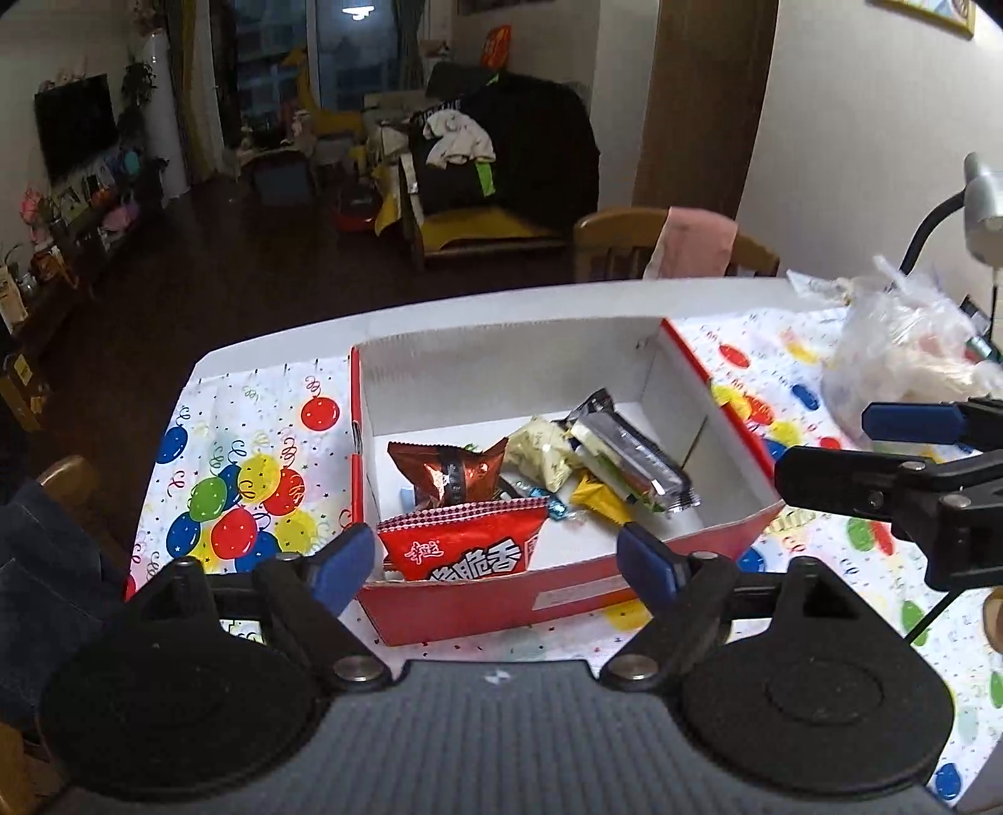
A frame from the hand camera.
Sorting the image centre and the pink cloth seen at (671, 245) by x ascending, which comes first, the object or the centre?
The centre
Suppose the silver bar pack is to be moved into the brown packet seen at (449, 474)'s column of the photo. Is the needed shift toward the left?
Yes
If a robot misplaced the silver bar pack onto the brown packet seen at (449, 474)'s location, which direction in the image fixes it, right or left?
Right
